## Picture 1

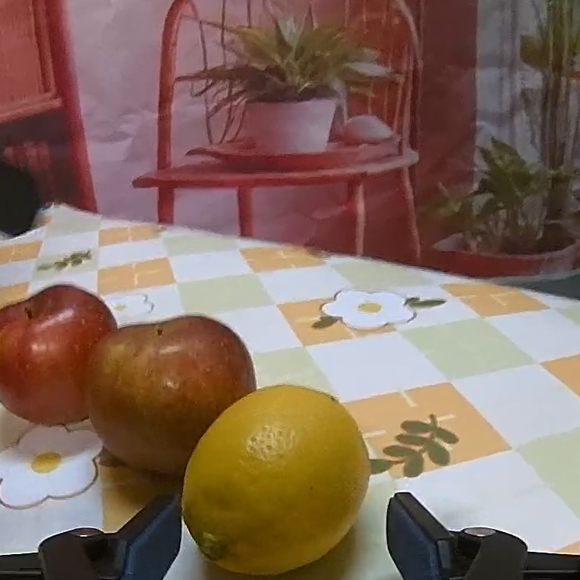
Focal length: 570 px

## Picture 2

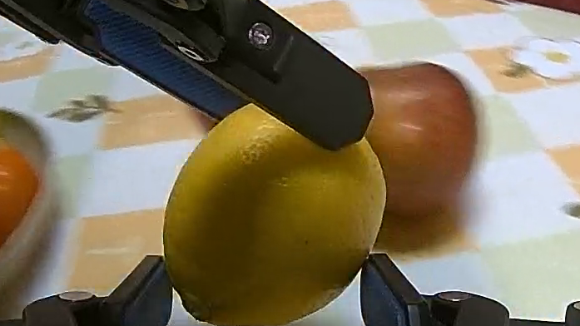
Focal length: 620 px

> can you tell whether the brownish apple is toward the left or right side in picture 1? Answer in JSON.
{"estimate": "left"}
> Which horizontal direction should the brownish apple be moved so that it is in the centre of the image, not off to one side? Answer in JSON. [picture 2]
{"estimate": "left"}
